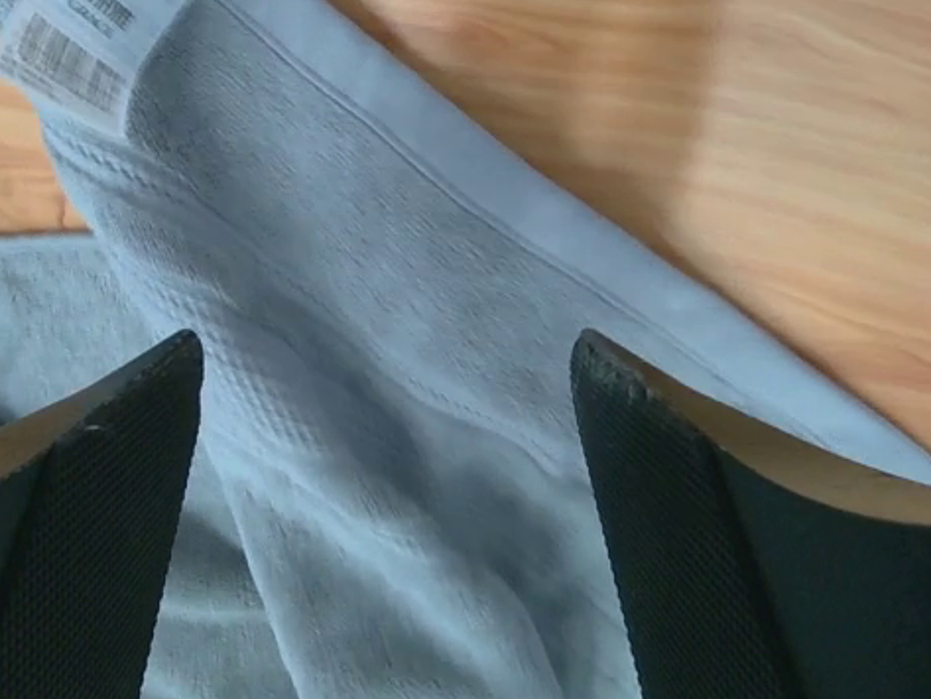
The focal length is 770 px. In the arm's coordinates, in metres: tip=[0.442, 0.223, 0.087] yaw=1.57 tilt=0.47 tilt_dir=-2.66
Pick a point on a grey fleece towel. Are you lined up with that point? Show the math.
Grey fleece towel: pixel (386, 284)
Spot straight below the gripper: (442, 221)
Error right in the image ≈ -0.015 m
Error up in the image ≈ -0.021 m
Image right, in the arm's axes = (cos(yaw), sin(yaw)) = (cos(1.57), sin(1.57)) = (0.001, 1.000)
Image up, in the arm's axes = (-sin(yaw), cos(yaw)) = (-1.000, 0.001)
Move = error right * image right + error up * image up = -0.015 * (0.001, 1.000) + (-0.021) * (-1.000, 0.001) = (0.021, -0.015) m
New position = tip + move = (0.442, 0.223) + (0.021, -0.015) = (0.463, 0.208) m
Distance to move = sqrt(0.021^2 + (-0.015)^2) = 0.026 m
Lined up (within 0.02 m)? 0.026 >= 0.02, so no
